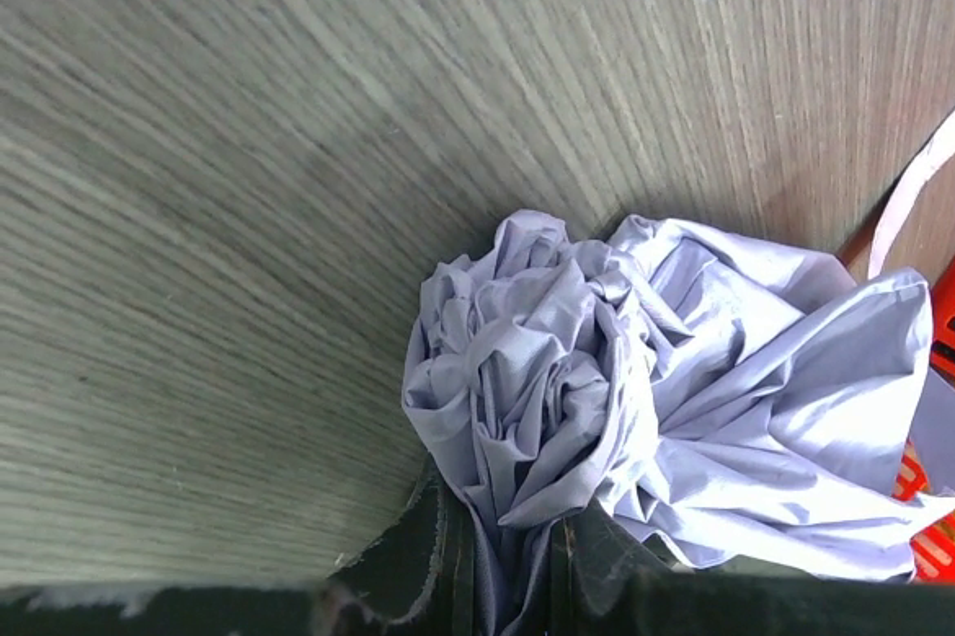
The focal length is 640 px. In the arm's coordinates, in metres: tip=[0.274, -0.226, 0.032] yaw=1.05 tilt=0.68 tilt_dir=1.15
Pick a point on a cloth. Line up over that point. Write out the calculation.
Cloth: pixel (691, 377)
Where the gripper would land: (452, 413)
Gap right in the picture ~ 0.062 m
Gap up in the picture ~ -0.005 m (measured in the arm's xy plane; from this camera angle, the point appears above the landing spot)
Picture right, in the arm's axes = (cos(yaw), sin(yaw)) = (cos(1.05), sin(1.05)) = (0.498, 0.867)
Picture up, in the arm's axes = (-sin(yaw), cos(yaw)) = (-0.867, 0.498)
Move = gap right * picture right + gap up * picture up = 0.062 * (0.498, 0.867) + (-0.005) * (-0.867, 0.498) = (0.035, 0.051) m
Target = tip + move = (0.274, -0.226) + (0.035, 0.051) = (0.309, -0.175) m
Length of the move = sqrt(0.035**2 + 0.051**2) = 0.062 m
Lined up to begin with (within 0.02 m)? 0.062 >= 0.02, so no
